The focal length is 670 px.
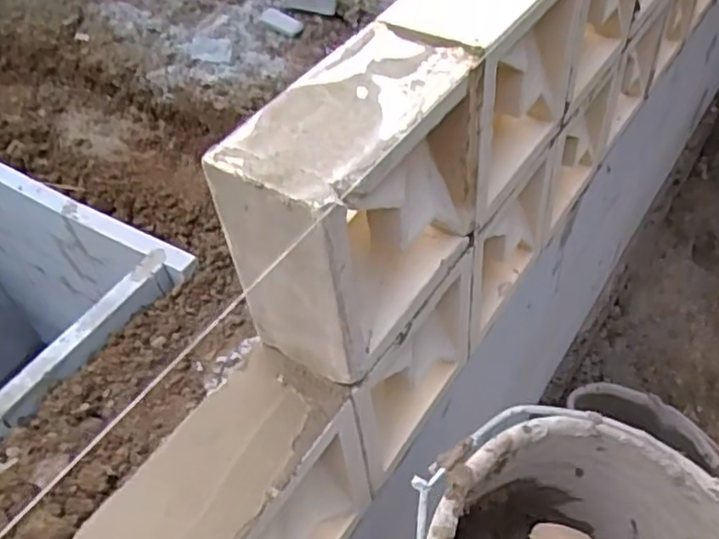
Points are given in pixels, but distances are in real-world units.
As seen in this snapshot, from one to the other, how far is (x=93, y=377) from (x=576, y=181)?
1.356 metres

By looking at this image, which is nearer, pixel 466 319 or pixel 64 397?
pixel 466 319

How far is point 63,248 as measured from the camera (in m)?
2.198

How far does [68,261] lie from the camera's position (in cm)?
224.4

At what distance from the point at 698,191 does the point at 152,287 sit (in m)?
1.522

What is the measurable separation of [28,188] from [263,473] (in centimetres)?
194.7

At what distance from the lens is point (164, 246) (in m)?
1.968

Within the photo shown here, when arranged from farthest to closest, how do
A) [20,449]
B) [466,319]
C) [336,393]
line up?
[20,449]
[466,319]
[336,393]

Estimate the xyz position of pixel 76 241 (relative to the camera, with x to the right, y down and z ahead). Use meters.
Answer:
(-0.891, -0.090, 2.099)

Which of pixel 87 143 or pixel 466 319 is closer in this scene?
pixel 466 319

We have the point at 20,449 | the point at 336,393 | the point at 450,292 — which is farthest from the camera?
the point at 20,449

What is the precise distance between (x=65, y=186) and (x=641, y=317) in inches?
68.35

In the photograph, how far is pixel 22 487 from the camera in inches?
58.20

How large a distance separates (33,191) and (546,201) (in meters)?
1.830

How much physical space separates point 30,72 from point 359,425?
2242 mm

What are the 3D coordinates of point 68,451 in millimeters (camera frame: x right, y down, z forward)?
(-681, 424, 1562)

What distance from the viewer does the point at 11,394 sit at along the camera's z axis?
168.3 centimetres

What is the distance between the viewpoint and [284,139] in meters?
0.429

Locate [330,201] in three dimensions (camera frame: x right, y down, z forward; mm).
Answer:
(-17, -40, 390)

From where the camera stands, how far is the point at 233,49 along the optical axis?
7.184 feet

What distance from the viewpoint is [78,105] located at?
2.283 meters

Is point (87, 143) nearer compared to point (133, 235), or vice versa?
point (133, 235)

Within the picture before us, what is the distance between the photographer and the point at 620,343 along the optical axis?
60.52 inches
